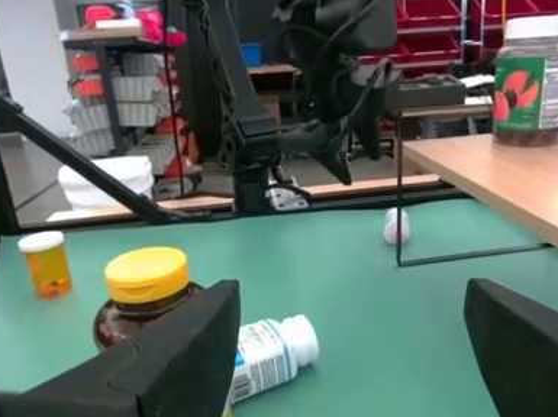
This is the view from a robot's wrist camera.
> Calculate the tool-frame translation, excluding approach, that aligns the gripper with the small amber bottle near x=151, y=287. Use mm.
Shift 95 millimetres left and 70 millimetres down.
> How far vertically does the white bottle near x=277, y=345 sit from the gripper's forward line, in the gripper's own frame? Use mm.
Jog 160 millimetres down.
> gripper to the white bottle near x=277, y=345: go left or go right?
Left, I think.
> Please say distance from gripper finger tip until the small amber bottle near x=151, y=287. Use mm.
That's about 175 millimetres.
